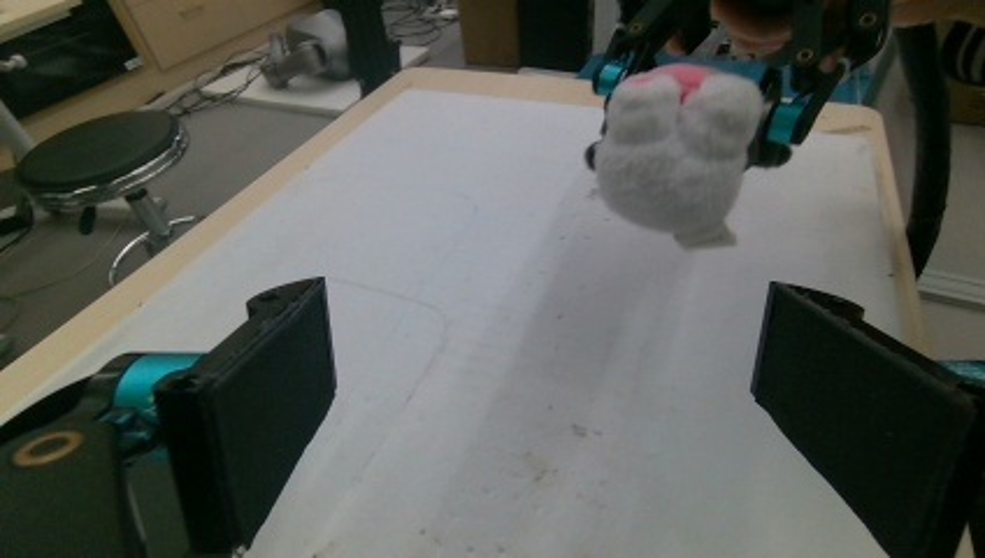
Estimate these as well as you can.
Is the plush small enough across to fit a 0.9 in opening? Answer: no
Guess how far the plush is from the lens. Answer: ~6.3 in
